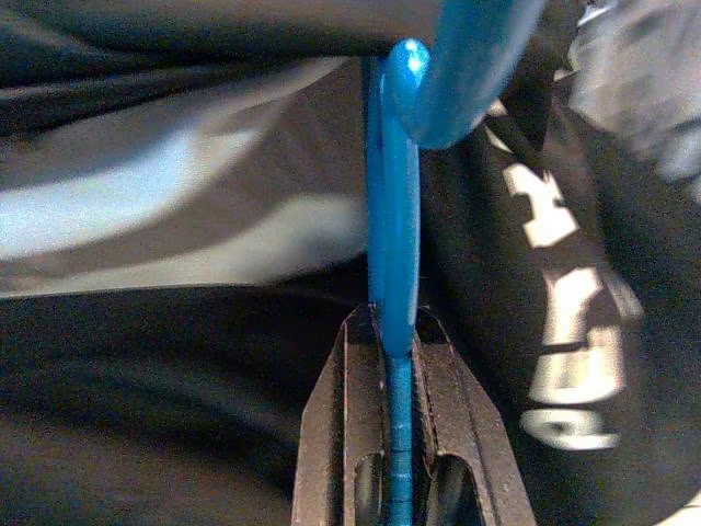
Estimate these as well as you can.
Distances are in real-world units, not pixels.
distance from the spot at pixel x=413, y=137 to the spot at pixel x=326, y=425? It comes to 49mm.
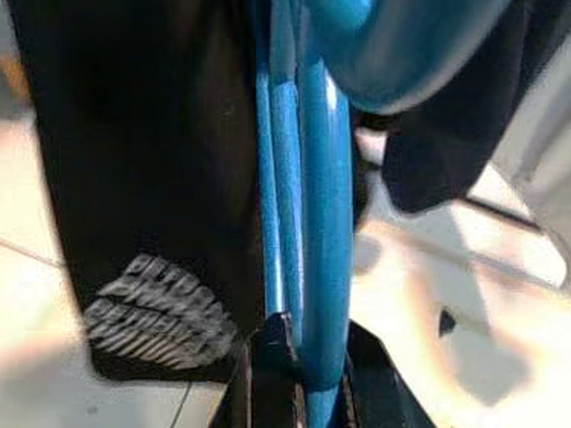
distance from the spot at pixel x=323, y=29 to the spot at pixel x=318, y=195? It comes to 19mm.
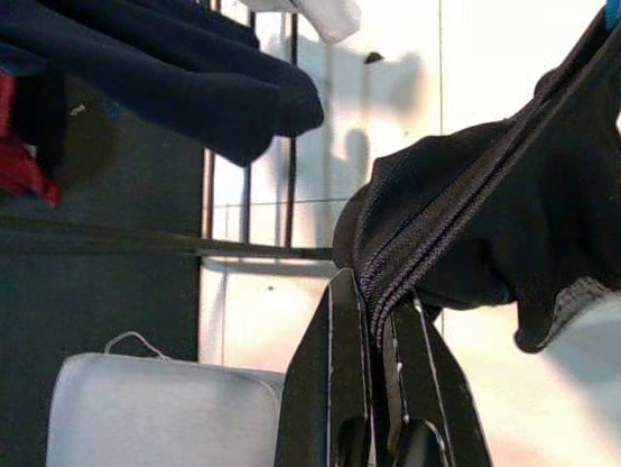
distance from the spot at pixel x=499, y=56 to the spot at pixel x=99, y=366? It comes to 958mm.
